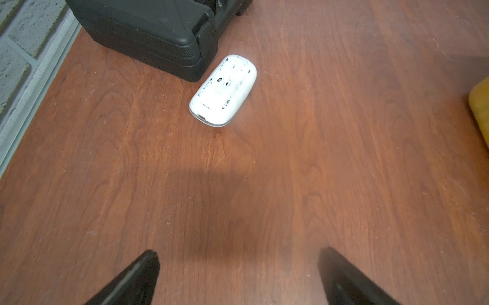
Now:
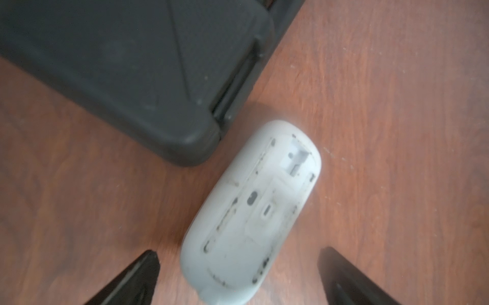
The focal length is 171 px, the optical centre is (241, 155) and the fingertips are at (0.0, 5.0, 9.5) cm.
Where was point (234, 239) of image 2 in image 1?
[211, 92]
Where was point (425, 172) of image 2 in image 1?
[337, 76]
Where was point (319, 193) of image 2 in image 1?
[264, 91]
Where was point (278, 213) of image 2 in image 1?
[232, 84]
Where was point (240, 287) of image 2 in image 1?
[216, 109]
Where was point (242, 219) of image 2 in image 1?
[215, 85]
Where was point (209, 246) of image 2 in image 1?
[201, 94]
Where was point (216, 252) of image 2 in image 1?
[203, 96]
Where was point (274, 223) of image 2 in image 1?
[231, 87]
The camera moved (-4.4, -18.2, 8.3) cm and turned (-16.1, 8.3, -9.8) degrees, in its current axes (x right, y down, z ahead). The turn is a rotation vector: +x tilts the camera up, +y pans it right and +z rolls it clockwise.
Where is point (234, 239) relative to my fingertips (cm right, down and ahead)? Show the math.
Same point in image 1: (211, 92)
Lens distortion: small
With the camera's turn undone = (211, 92) rotated by (16.1, -8.3, 9.8) degrees = (195, 18)
Parallax in y = 18 - 239 = -221 px
Pixels from centre = 18 - 155 = -137 px
Depth = (focal length * move down - pixels from centre * move ahead) / parallax = (171 * (-18.2) - (-137) * 8.3) / (-221) = (-3112.2 - (-1137.1)) / (-221) = -1975.1 / (-221) = 8.9 cm
Right of the camera: about -0.3 cm
Down from the camera: about 4.1 cm
From the fingertips = (right, down, depth) - fingertips = (-0.3, 4.1, 8.9) - (0.0, 5.0, 9.5) = (-0.3, -0.9, -0.6) cm
If I closed now, would that point be between the fingertips? maybe
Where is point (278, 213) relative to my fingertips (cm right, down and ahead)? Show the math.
Same point in image 1: (232, 84)
Lens distortion: small, but non-square pixels can throw off triangulation
Depth by eye: about 10.4 cm
Right of the camera: about 2.3 cm
Down from the camera: about 3.3 cm
From the fingertips = (right, down, depth) - fingertips = (2.3, 3.3, 10.4) - (0.0, 5.0, 9.5) = (2.3, -1.7, 0.9) cm
If I closed now, would that point be between the fingertips? no
